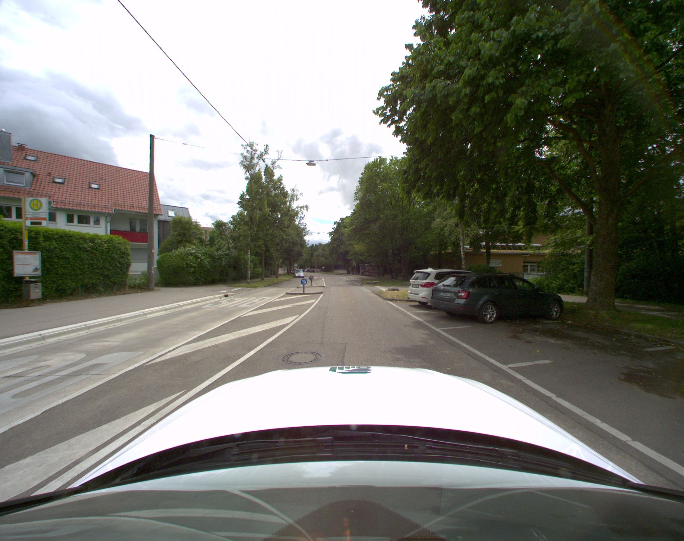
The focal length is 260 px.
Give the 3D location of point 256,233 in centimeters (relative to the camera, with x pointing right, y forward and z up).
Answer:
(-906, 2581, 349)

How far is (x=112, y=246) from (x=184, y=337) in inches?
444

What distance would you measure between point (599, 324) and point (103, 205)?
32295mm

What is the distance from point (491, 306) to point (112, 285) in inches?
694

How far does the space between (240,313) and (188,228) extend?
17571 millimetres

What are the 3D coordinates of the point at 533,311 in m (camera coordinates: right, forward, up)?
(5.85, 8.01, -1.30)

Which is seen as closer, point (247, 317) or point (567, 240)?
point (247, 317)

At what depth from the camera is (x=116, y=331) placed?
6.79 m

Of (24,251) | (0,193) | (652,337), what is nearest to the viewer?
(652,337)

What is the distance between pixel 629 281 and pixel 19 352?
852 inches

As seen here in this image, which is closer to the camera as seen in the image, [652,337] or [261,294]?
[652,337]

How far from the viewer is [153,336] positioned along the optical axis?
236 inches

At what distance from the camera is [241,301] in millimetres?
12883

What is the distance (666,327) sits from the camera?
251 inches

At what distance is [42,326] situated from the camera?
21.0 feet

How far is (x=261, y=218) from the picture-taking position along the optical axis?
25731 millimetres

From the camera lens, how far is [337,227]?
2918 inches

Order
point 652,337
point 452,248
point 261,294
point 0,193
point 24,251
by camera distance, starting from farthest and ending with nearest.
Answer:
point 452,248, point 0,193, point 261,294, point 24,251, point 652,337

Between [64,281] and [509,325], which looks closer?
[509,325]

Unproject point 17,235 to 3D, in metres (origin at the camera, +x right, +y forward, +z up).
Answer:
(-11.87, 9.22, 1.18)

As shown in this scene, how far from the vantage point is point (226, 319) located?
8.03 m

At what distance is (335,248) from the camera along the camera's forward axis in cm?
7409

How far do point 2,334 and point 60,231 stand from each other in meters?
7.29
